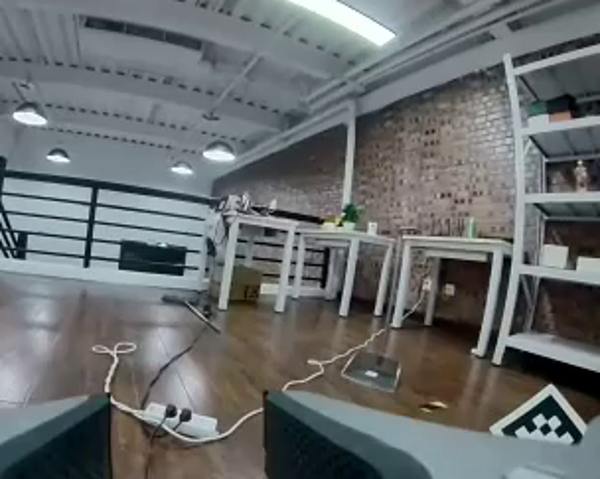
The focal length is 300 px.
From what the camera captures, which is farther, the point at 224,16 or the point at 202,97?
the point at 202,97

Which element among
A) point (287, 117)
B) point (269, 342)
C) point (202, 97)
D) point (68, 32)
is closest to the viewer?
point (269, 342)

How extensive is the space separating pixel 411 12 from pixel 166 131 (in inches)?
189.14

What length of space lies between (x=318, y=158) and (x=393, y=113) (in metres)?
1.359

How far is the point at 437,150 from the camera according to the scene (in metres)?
3.020

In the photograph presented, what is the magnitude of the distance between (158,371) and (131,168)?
5892 mm

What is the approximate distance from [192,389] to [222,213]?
1.578 meters

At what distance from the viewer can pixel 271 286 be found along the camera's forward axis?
3.379m

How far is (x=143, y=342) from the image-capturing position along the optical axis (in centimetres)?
116.6

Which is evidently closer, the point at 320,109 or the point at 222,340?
the point at 222,340

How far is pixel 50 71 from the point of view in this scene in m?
2.964

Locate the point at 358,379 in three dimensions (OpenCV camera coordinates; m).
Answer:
(0.275, 0.594, 1.270)

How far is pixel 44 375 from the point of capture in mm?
639

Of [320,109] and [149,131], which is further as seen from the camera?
[149,131]

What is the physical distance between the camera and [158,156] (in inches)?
231.10

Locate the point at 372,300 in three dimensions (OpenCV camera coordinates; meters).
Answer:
(0.831, 0.682, 3.506)

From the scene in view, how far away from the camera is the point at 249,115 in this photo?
491.0 centimetres

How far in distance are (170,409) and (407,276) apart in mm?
2228

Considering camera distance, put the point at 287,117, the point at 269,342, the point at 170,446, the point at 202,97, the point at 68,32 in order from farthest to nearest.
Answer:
the point at 287,117, the point at 202,97, the point at 68,32, the point at 269,342, the point at 170,446

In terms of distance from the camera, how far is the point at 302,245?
3248mm

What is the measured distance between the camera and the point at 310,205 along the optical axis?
14.927 ft

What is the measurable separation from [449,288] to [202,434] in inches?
105.65

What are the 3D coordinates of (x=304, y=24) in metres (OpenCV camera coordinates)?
(0.201, -2.335, 2.989)
